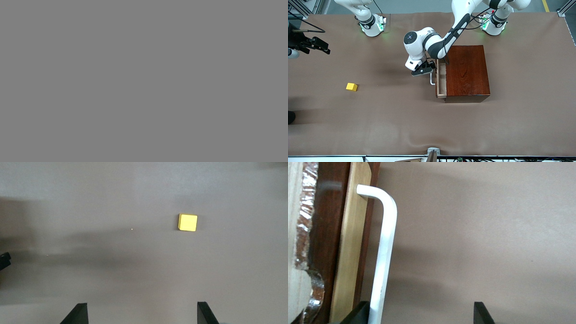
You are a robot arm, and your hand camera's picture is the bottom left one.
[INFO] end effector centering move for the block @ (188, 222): right: 0.119 meters, up: 0.059 meters
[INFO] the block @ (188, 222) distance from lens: 0.579 meters
